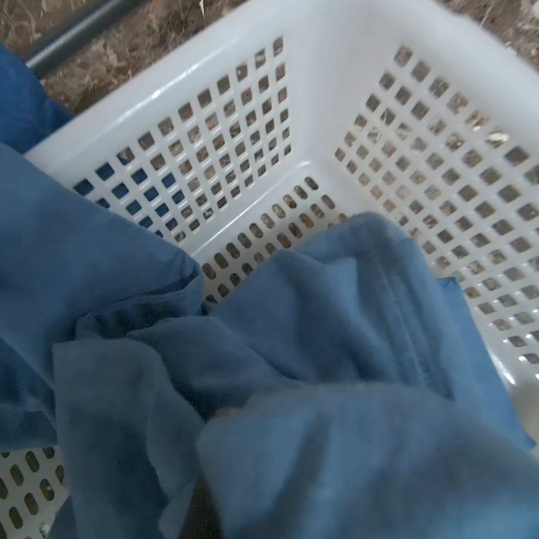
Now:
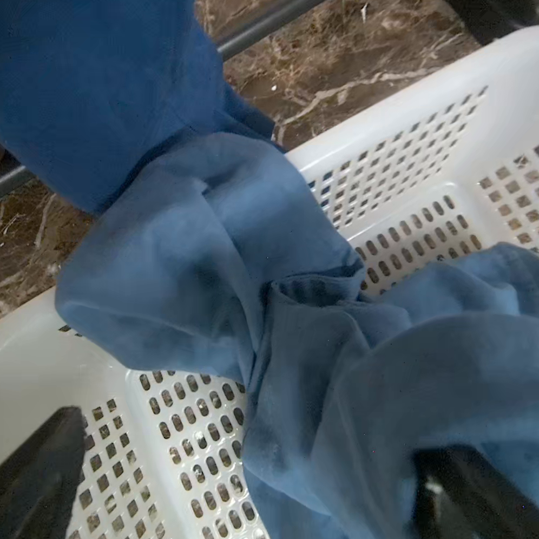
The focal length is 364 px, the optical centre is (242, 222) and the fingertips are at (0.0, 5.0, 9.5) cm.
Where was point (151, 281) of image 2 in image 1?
out of view
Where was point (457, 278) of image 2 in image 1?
[292, 265]
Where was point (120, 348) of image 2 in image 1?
out of view
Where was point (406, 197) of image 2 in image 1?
[261, 186]
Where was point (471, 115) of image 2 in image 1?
[283, 78]
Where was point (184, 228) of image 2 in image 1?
out of view
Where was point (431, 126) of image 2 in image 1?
[232, 95]
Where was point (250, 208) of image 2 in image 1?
out of view
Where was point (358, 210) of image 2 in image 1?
[199, 210]
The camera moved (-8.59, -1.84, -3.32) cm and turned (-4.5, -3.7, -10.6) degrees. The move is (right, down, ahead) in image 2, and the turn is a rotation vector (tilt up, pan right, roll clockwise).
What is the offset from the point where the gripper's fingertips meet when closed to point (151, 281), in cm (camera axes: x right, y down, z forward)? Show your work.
Match in image 1: out of view, so can't triangulate
Depth by eye ≈ 15.7 cm
Right of the camera = (x − centre x) × depth / focal length = (151 − 242) × 15.7 / 364 = -3.9 cm
Down from the camera = (y − centre y) × depth / focal length = (281 − 222) × 15.7 / 364 = 2.5 cm
From the fingertips = (right, down, depth) − fingertips = (-3.9, 2.5, 15.7) − (0.0, 5.0, 9.5) = (-3.9, -2.5, 6.2) cm
Would the fingertips close on that exact spot? no
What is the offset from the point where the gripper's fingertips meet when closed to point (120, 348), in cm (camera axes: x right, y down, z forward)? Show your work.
Match in image 1: out of view, so can't triangulate
Depth by eye ≈ 18.0 cm
Right of the camera ≈ -6.0 cm
Down from the camera ≈ 5.9 cm
From the fingertips = (right, down, depth) − fingertips = (-6.0, 5.9, 18.0) − (0.0, 5.0, 9.5) = (-6.0, 0.9, 8.5) cm
Would the fingertips close on that exact spot? no
